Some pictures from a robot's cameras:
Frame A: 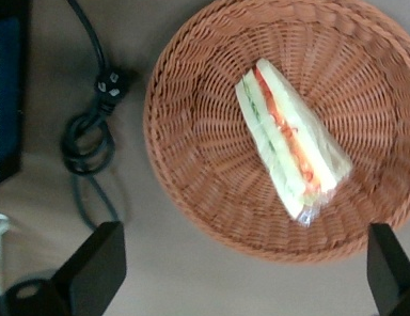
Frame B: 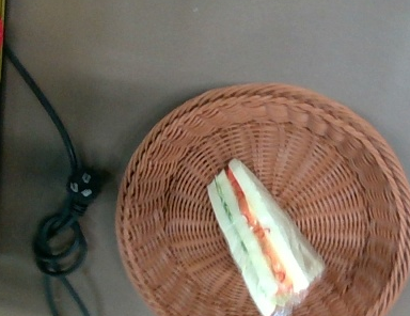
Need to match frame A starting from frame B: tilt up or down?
Down.
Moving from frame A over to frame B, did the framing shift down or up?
Up.
